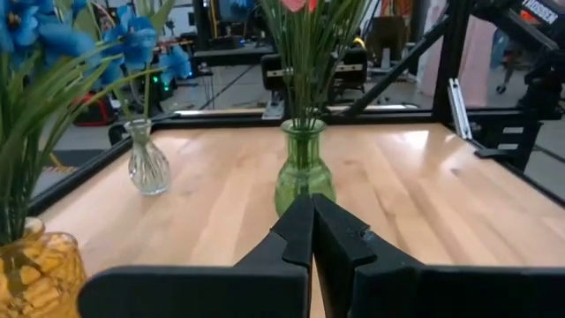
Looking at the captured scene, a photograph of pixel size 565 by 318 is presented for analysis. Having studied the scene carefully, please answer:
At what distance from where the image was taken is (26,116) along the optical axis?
0.634 feet

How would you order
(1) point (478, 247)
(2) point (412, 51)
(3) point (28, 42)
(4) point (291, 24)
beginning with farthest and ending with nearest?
(2) point (412, 51), (1) point (478, 247), (4) point (291, 24), (3) point (28, 42)

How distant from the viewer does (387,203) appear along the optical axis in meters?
0.408

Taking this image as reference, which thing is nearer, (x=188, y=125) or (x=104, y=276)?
(x=104, y=276)

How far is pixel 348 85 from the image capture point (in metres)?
0.529

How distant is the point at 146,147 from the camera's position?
1.443ft

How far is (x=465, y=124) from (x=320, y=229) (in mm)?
674

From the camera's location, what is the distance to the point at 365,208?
0.399 m

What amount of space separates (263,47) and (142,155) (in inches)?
43.55

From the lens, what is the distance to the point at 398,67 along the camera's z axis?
2.194 ft

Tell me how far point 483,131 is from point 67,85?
2.740ft

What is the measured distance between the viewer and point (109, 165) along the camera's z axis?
1.862ft

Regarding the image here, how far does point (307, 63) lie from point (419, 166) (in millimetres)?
347

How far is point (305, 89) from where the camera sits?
26.8 cm

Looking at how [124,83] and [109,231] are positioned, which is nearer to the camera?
[124,83]

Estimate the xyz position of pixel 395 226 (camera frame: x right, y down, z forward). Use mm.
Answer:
(140, 82, 360)

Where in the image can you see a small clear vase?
(146,161)

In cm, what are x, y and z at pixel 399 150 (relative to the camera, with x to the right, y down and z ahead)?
(22.9, -2.3, 57.1)
